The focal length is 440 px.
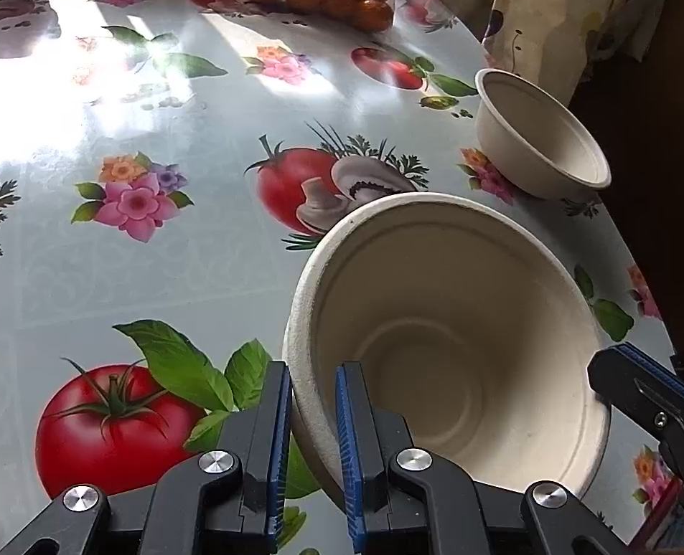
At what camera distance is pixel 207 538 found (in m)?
0.065

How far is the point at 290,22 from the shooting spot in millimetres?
352

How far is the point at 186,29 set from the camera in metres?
0.291

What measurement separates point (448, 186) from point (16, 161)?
263mm

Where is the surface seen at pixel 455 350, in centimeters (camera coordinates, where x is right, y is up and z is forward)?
(5.1, -3.3, 19.0)

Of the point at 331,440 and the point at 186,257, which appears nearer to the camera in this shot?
the point at 331,440

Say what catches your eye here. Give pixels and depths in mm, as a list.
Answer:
- matte pulp-fibre bowl (449, 349): 190 mm

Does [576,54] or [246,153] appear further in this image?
[576,54]

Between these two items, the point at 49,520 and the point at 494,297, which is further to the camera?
the point at 494,297

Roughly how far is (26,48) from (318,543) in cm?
35.0

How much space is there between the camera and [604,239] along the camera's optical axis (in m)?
0.326

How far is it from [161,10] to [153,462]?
34.6cm

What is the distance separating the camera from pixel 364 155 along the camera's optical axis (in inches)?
10.63

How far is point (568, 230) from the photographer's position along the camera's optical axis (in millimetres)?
316

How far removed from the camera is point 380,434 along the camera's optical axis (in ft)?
0.301

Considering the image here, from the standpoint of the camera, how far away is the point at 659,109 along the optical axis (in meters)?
0.725

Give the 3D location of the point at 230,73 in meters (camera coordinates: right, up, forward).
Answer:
(-0.076, 0.142, 0.275)

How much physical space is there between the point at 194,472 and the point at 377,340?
4.39 inches
